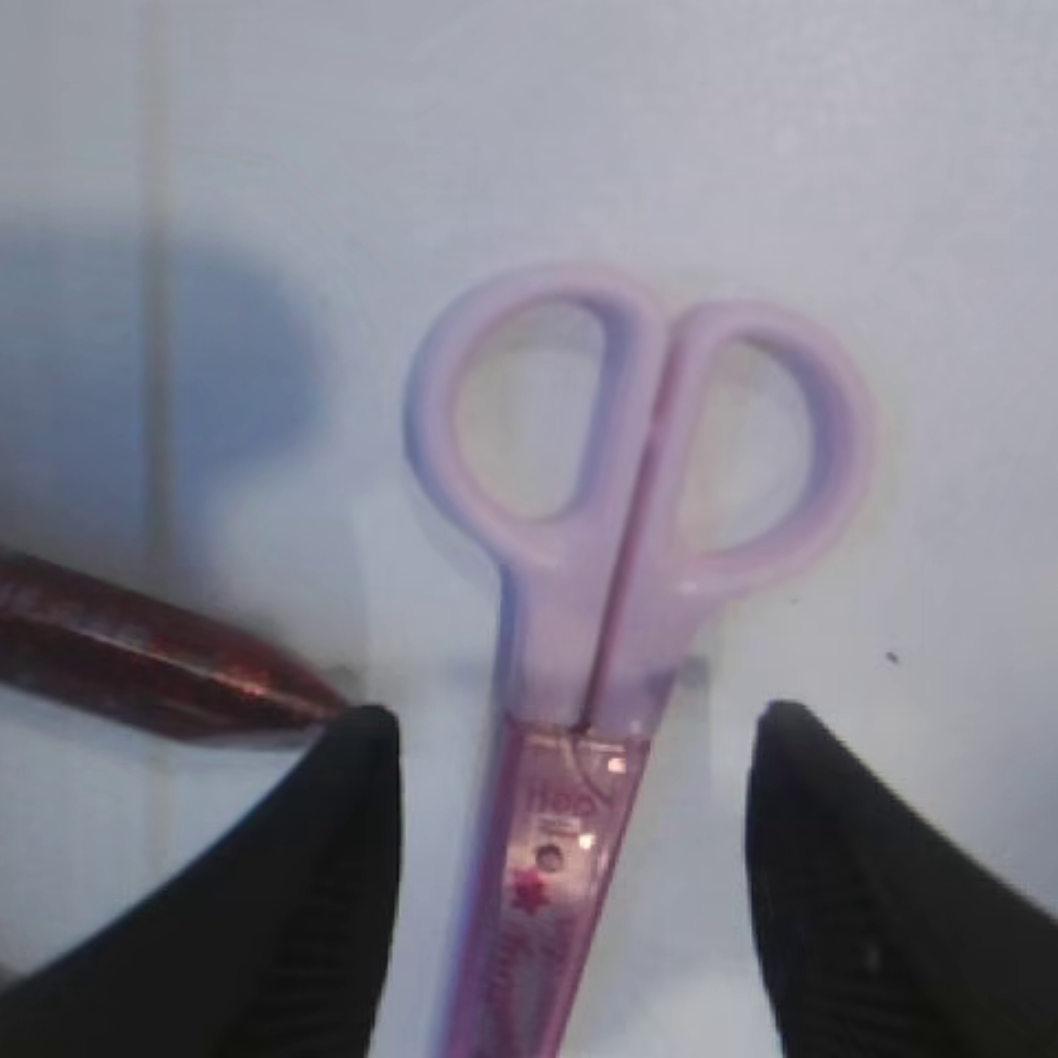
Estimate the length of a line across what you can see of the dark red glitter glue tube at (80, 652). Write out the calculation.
True size ≈ 1.4 cm
Endpoints: (63, 704), (103, 583)
Size in pixels = √((103 − 63)² + (704 − 583)²) = 127 px
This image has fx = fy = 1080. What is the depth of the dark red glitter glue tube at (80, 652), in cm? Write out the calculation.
Depth = focal length × true size / size in pixels = 1080 × 1.4 / 127 = 11.9 cm
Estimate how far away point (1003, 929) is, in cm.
7.6
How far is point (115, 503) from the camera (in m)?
0.124
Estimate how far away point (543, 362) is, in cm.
12.5
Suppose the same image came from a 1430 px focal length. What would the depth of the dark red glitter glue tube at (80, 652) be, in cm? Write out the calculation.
Depth = focal length × true size / size in pixels = 1430 × 1.4 / 127 = 15.8 cm
